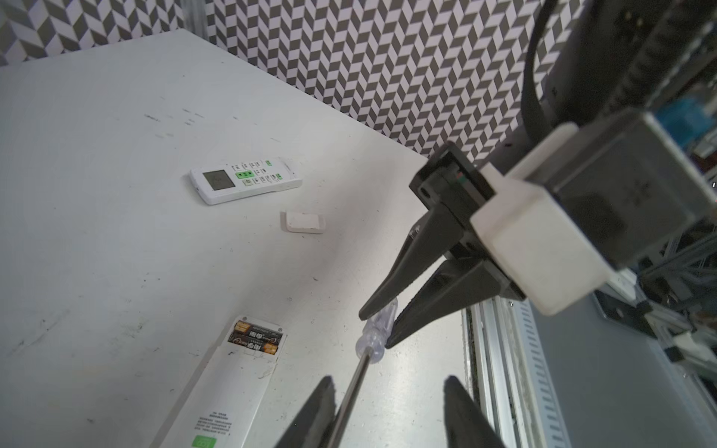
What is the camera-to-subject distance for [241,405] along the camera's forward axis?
22.6 centimetres

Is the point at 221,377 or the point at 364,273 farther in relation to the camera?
the point at 364,273

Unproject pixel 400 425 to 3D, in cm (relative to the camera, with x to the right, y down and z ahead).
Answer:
(2.1, 18.4, 26.8)

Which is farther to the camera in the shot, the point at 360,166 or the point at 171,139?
the point at 360,166

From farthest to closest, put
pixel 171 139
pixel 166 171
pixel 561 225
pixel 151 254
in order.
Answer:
pixel 171 139 → pixel 166 171 → pixel 151 254 → pixel 561 225

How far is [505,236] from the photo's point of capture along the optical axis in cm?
7.3

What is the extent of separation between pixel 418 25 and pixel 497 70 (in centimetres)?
20.8

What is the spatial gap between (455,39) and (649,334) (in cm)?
75.7

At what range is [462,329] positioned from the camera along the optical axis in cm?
37.8

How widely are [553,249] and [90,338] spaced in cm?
34.1

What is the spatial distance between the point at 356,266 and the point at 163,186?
273 millimetres

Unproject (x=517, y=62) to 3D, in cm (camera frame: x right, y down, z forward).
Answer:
(31.7, -38.6, 58.1)

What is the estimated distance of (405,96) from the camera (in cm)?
64.9

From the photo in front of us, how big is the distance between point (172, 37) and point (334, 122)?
36.9cm

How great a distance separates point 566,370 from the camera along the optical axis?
403mm

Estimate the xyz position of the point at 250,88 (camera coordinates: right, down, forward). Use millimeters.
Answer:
(-285, -312, 549)

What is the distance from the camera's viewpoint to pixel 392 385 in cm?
28.9

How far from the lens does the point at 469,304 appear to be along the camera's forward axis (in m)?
0.14

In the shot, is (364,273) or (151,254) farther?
(364,273)

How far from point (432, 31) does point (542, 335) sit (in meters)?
0.62

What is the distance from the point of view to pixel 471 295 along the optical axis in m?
0.14

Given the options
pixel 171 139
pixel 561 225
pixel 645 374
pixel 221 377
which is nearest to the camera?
pixel 561 225

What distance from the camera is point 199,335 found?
246 millimetres
